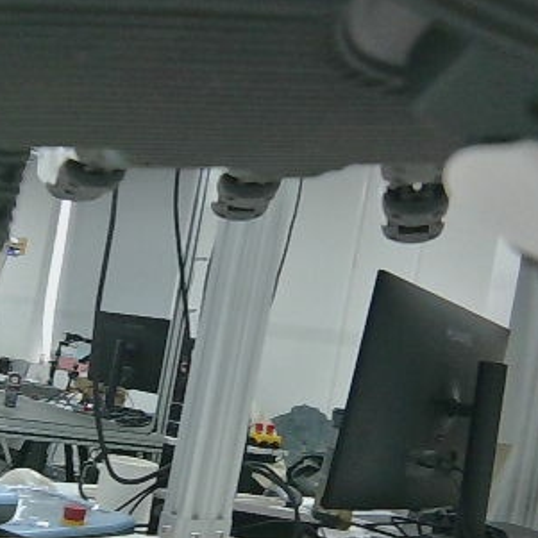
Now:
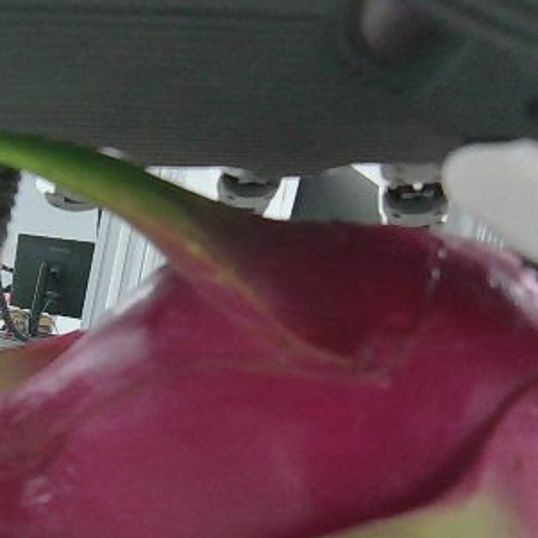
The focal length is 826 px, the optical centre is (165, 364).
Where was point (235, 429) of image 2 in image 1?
out of view
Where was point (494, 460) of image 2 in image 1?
out of view
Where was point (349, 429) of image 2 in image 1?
out of view
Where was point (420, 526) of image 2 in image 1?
out of view
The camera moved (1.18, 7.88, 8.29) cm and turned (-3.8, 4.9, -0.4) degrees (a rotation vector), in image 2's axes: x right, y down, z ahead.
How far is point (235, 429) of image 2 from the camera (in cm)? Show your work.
In image 1: out of view, so can't triangulate
Depth by eye: about 10.1 cm
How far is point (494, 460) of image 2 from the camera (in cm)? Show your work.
In image 1: out of view, so can't triangulate
Depth by eye: about 9.8 cm
